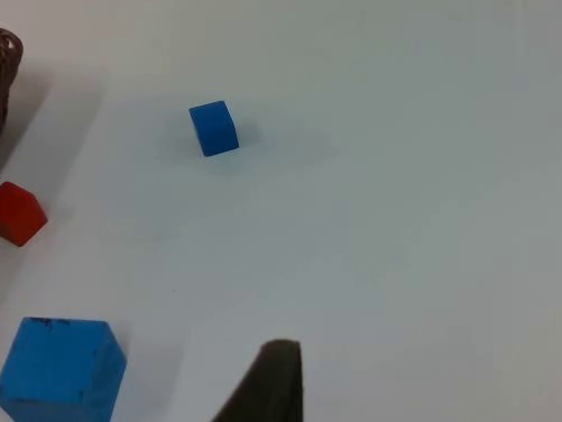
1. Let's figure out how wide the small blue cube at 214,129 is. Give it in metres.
That'd be about 0.030 m.
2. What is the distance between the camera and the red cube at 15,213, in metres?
It's roughly 0.474 m from the lens.
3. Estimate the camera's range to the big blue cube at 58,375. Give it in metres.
Looks like 0.373 m.
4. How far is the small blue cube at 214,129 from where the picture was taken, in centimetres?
Maybe 52.6 cm.
